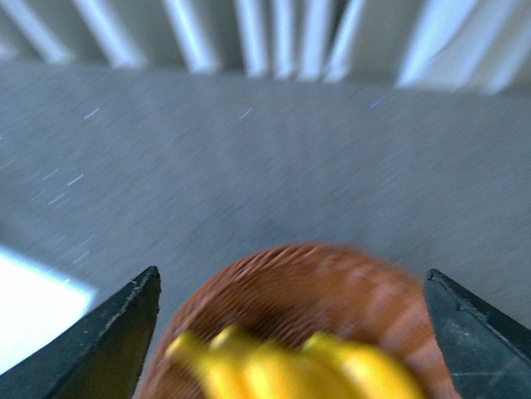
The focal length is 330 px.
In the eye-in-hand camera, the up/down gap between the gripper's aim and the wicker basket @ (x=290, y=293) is 14.0 centimeters down.
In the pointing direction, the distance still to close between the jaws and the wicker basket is 13.3 centimeters.
